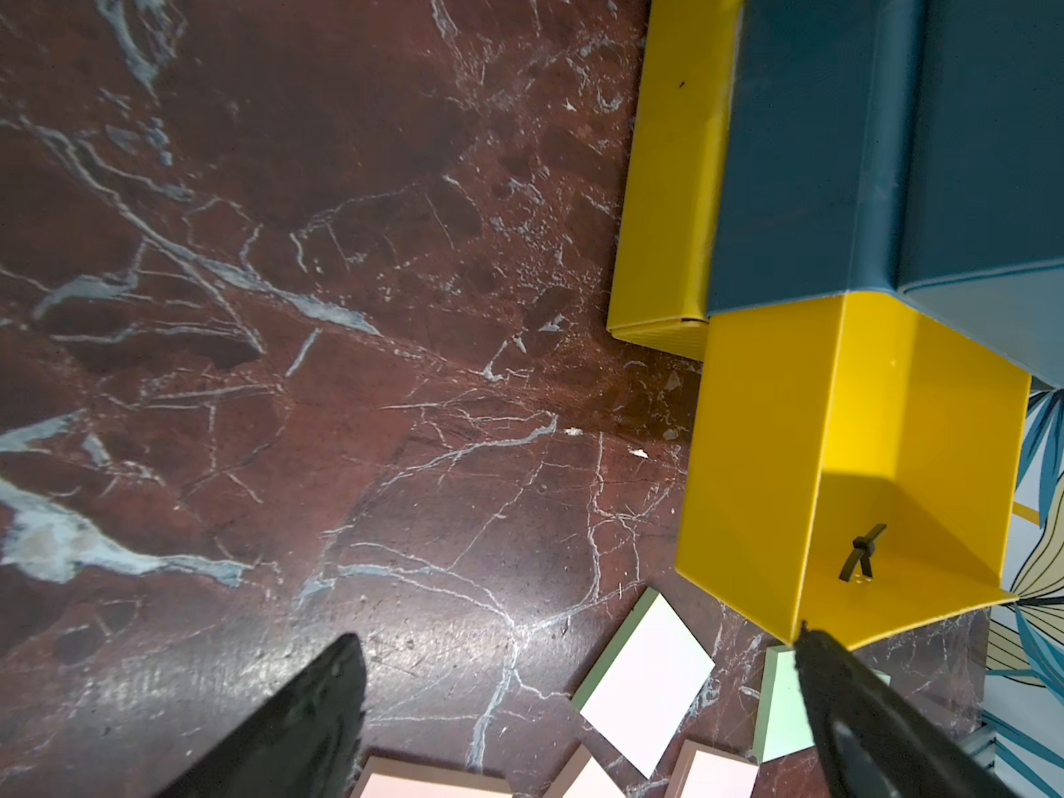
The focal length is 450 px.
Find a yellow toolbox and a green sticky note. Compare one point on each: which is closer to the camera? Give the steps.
Yellow toolbox: at (859, 422), depth ≈ 26.6 cm
Green sticky note: at (784, 733), depth ≈ 35.3 cm
Depths: 26.6 < 35.3
Closer: yellow toolbox
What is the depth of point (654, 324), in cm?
21.5
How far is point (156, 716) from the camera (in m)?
0.164
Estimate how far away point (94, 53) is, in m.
0.151
